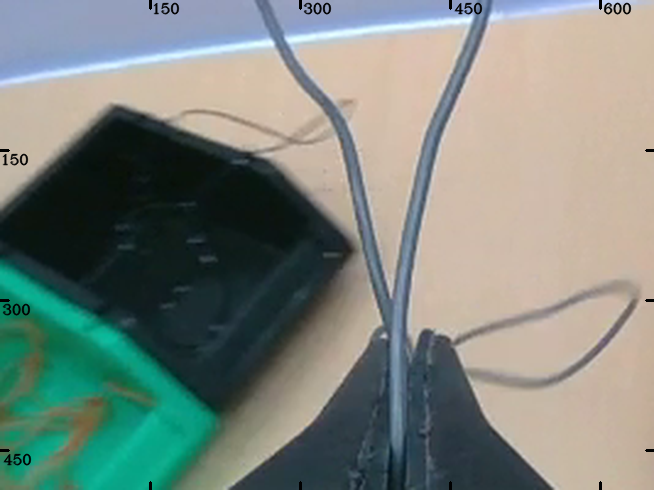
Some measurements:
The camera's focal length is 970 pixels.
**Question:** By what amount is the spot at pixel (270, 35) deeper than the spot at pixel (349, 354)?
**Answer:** It's 21 cm deeper.

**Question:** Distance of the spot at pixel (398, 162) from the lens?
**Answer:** About 61 cm.

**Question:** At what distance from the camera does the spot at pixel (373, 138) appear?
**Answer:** Roughly 63 cm.

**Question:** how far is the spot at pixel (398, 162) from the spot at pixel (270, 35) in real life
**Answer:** Approximately 19 cm.

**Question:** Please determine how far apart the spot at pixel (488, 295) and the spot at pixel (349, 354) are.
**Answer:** Somewhere around 8 cm.

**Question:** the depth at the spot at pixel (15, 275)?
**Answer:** It's roughly 53 cm from the lens.

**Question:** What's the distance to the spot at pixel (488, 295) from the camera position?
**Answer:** Estimated at 52 cm.

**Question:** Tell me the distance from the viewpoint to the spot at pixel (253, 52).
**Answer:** Roughly 73 cm from the viewpoint.

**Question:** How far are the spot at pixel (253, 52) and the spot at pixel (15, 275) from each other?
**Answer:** Best guess: 28 cm.

